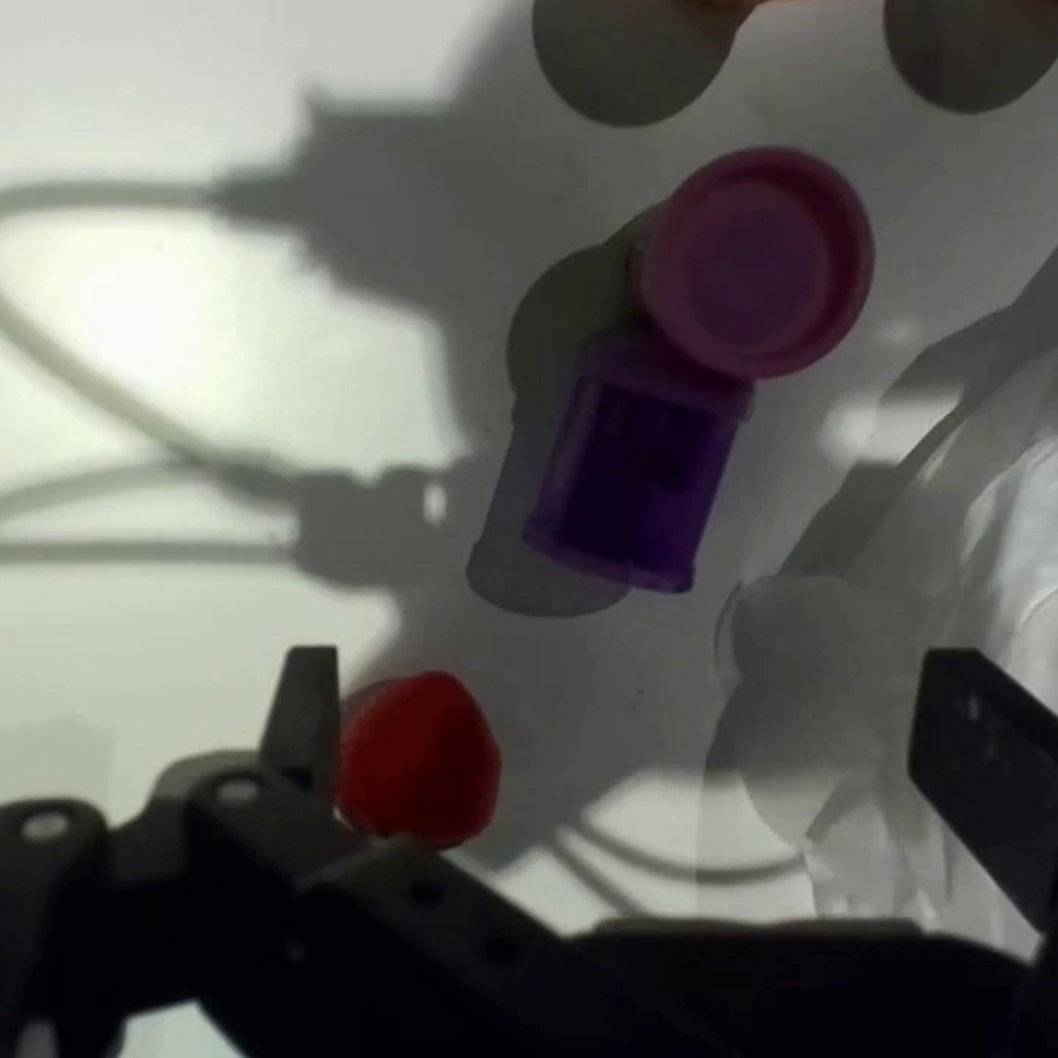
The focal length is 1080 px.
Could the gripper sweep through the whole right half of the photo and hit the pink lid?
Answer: Yes
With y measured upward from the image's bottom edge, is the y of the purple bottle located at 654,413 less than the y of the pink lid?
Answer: Yes
